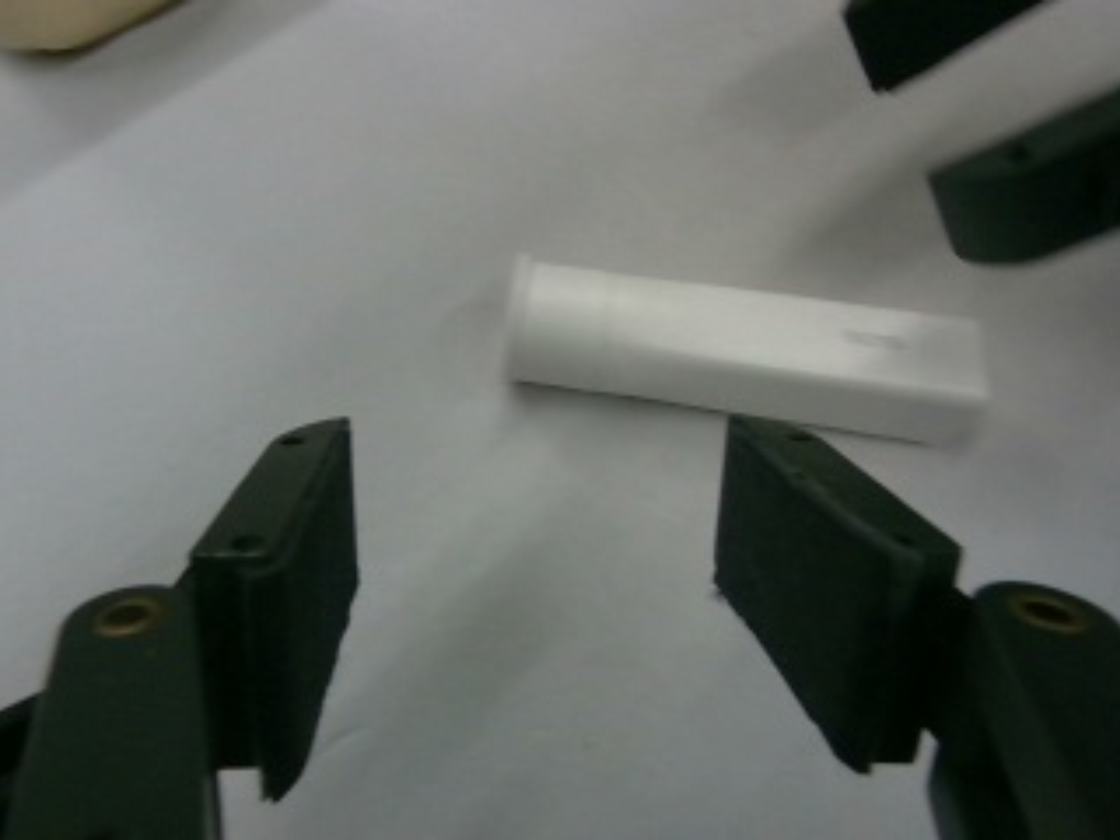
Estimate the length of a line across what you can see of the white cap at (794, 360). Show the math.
Real span ≈ 9.1 cm
Endpoints: (507, 320), (989, 388)
Span in the image = √((989 − 507)² + (388 − 320)²) = 487 px
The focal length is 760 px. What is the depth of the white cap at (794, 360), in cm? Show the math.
Depth = focal length × real span ÷ span in the image = 760 × 9.1 ÷ 487 = 14.2 cm
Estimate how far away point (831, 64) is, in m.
0.204
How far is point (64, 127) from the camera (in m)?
0.206
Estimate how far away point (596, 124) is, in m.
0.197
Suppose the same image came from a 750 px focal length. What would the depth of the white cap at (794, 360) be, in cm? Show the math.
Depth = focal length × real span ÷ span in the image = 750 × 9.1 ÷ 487 = 14.0 cm
